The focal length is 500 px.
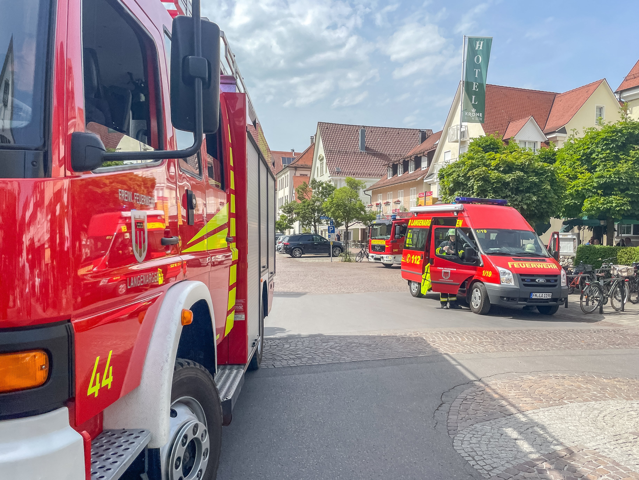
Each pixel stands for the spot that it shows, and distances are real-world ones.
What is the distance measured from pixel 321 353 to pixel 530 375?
262 cm

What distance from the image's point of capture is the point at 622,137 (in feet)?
60.7

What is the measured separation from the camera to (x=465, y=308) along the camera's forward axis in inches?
456

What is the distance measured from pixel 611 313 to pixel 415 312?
13.9 feet

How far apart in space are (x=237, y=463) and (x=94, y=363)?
2102 mm

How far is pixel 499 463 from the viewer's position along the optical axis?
355 centimetres

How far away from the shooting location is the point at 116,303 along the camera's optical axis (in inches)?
75.7

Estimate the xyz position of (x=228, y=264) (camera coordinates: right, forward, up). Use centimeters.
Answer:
(-70, 384, -18)

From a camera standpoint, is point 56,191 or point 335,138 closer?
point 56,191

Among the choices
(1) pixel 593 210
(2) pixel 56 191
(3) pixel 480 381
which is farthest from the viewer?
(1) pixel 593 210

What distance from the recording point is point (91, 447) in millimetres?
1800

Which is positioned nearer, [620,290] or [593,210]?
[620,290]

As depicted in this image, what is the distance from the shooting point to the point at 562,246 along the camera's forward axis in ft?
58.1

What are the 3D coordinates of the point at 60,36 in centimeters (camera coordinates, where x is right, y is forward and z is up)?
(-88, 169, 69)

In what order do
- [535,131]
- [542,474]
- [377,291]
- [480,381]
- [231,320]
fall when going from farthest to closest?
[535,131]
[377,291]
[480,381]
[231,320]
[542,474]

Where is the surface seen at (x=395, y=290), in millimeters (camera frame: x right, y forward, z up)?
(2313, 15203, -1542)

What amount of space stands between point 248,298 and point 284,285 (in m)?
11.6

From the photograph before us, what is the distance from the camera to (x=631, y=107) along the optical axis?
32.9 metres

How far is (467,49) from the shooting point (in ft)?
78.3

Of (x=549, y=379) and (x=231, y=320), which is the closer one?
(x=231, y=320)

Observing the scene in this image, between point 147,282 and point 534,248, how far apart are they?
10391 mm

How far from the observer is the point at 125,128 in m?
2.20

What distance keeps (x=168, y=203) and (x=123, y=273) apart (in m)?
0.63
